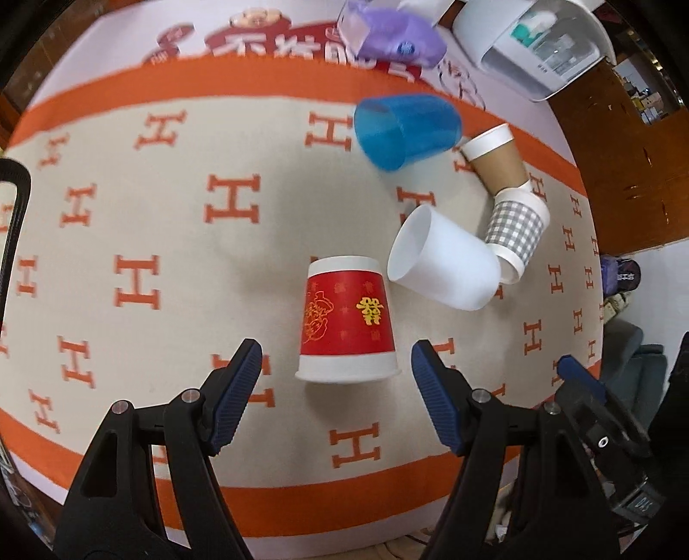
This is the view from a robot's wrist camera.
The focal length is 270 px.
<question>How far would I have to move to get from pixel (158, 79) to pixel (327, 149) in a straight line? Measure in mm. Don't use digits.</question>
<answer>two hundred forty-two millimetres</answer>
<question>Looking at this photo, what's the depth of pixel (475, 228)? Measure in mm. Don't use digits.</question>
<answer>two hundred seventy-two millimetres</answer>
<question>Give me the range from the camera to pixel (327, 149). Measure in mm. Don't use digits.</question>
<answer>two hundred thirty-nine millimetres</answer>
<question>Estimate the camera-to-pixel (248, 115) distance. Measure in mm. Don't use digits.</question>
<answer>two hundred twenty-four millimetres</answer>
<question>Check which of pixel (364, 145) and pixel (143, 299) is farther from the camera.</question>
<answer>pixel (364, 145)</answer>
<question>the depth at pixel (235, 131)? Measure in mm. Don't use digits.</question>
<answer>two hundred eighteen millimetres</answer>
